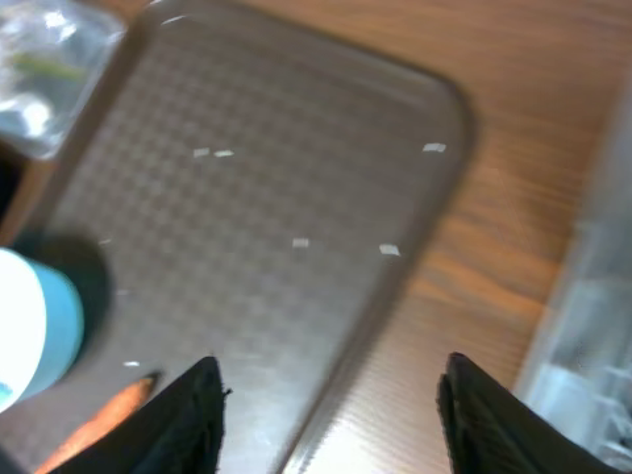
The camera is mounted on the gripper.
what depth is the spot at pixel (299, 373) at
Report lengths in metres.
0.282 m.
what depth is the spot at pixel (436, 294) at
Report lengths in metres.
0.265 m.
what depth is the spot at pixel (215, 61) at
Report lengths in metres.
0.343 m.
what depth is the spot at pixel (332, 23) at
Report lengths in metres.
0.318 m.
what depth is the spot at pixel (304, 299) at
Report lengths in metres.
0.289 m.
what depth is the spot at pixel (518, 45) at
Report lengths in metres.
0.274 m.
